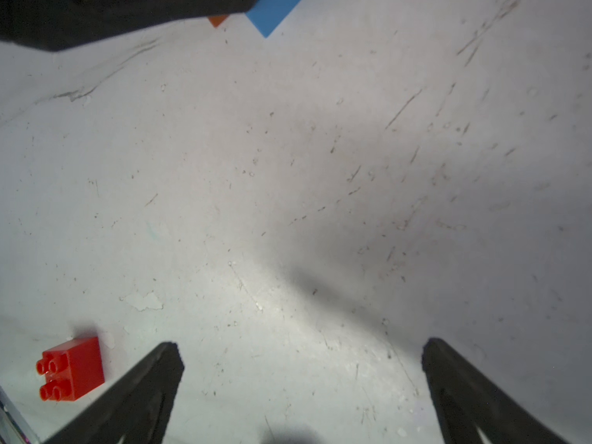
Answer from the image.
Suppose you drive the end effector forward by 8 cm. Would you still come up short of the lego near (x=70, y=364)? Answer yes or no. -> No.
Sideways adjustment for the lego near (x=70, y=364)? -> 15.4 cm left.
